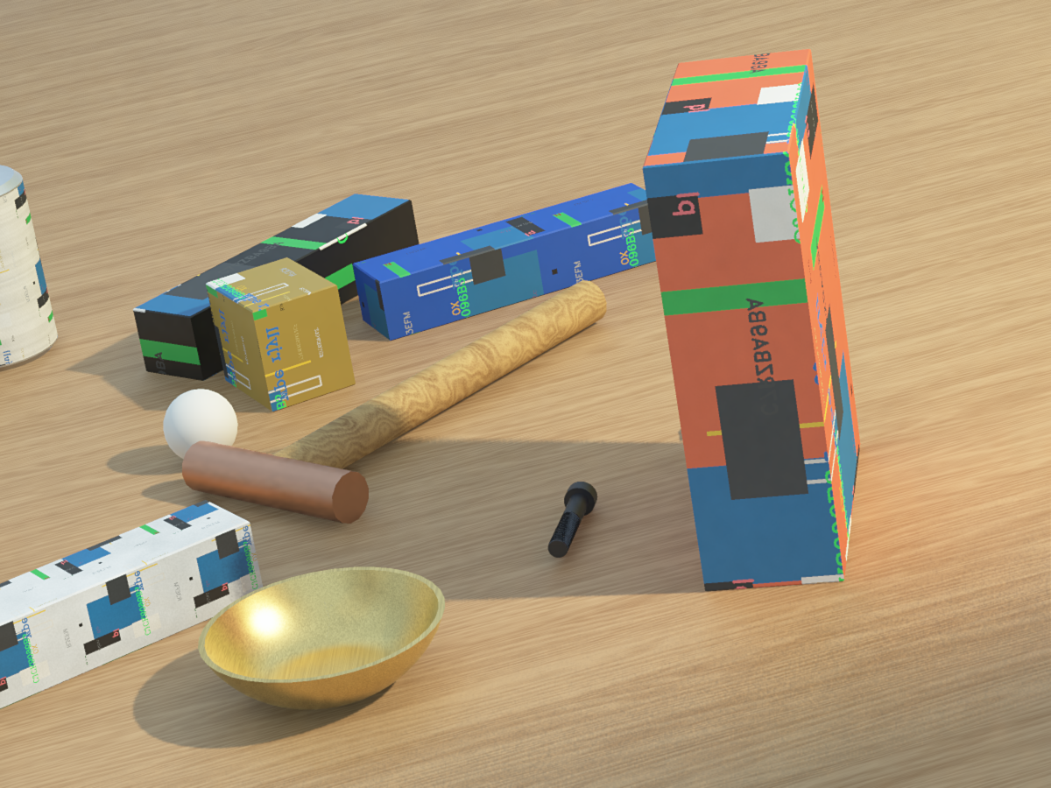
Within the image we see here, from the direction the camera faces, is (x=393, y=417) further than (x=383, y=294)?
No

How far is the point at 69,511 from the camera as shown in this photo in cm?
165.9

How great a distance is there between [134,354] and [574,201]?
27.9 centimetres

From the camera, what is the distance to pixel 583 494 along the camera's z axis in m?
1.546

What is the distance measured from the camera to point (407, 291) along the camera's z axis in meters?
1.816

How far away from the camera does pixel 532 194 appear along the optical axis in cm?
203.2

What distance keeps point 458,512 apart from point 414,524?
0.023 m

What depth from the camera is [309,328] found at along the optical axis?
174.2 cm

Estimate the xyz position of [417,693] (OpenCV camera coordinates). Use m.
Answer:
(-0.048, 0.134, 1.401)

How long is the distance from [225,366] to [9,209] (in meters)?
0.172

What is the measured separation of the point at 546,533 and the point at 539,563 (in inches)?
1.32

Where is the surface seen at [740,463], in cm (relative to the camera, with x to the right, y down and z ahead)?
(9.7, 3.2, 142.2)

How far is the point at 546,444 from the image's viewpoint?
64.69 inches

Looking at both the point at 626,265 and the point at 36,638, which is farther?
the point at 626,265

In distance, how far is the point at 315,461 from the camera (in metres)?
1.624

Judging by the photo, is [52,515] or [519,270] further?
[519,270]

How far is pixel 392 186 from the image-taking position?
82.49 inches
